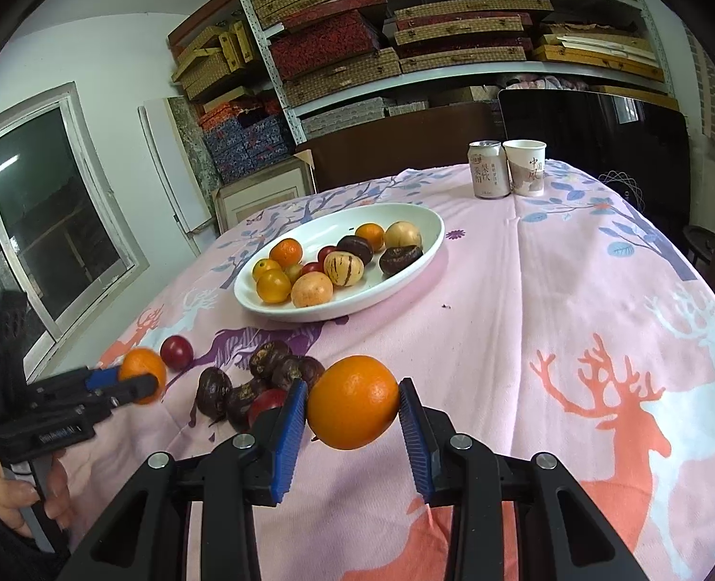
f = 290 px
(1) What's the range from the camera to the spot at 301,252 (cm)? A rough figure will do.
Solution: Approximately 37cm.
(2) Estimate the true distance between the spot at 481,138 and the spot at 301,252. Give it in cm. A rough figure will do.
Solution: Somewhere around 102cm.
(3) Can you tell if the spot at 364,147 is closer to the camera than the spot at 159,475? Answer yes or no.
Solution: No
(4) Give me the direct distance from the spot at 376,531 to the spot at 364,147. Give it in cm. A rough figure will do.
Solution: 130cm
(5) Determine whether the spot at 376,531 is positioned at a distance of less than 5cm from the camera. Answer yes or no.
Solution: No
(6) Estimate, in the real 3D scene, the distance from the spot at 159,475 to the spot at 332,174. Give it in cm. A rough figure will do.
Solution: Looks like 135cm.
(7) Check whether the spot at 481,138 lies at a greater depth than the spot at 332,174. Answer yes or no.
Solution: No
